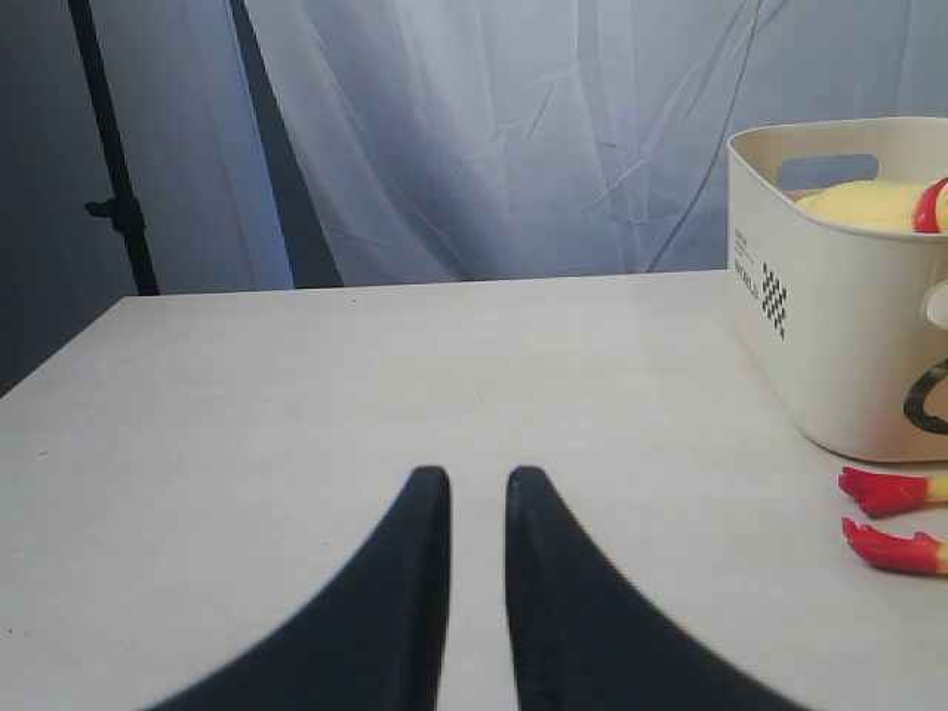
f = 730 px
- fingertips → the large yellow rubber chicken at (861, 203): 39.1 cm
